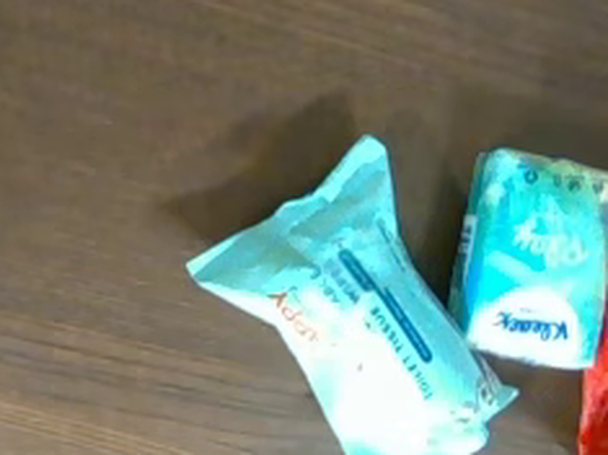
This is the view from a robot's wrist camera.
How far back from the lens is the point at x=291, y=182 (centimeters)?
34.5 cm

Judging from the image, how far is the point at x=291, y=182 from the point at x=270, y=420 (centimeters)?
9.9 cm

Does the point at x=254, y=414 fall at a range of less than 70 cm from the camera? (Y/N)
Y

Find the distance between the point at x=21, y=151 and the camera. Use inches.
12.8 in

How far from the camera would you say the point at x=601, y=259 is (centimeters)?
33.1 cm

